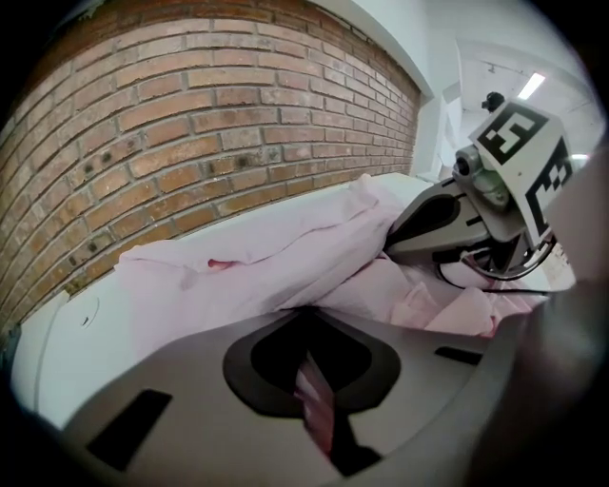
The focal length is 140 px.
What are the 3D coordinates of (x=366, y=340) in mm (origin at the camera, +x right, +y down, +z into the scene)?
(29, 47, 57)

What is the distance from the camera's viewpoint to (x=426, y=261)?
0.332ft

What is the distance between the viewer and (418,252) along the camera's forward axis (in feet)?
0.337

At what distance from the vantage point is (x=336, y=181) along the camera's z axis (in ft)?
1.781

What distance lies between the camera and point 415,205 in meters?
0.125

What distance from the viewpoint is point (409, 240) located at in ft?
0.376

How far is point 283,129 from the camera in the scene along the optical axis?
14.00 inches

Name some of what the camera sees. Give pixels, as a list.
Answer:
- brick wall (210, 125)

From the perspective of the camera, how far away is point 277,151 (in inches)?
15.37

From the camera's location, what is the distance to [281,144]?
1.244 ft

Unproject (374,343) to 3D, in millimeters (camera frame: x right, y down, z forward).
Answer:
(32, 46, 53)
